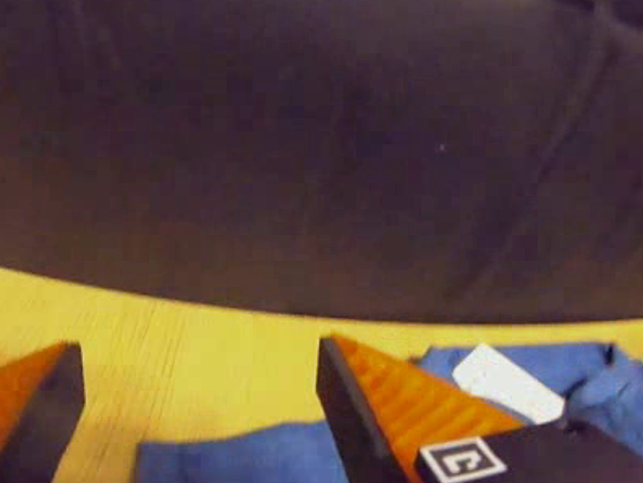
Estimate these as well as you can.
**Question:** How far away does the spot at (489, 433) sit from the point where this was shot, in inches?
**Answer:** 4.1 inches

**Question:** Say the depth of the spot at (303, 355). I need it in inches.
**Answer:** 16.2 inches

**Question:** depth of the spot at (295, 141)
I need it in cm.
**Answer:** 28.6 centimeters

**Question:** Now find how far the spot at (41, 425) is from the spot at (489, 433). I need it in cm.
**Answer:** 10.3 centimeters

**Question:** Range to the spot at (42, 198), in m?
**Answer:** 0.300 meters

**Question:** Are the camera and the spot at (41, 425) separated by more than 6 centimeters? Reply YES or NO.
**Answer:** YES

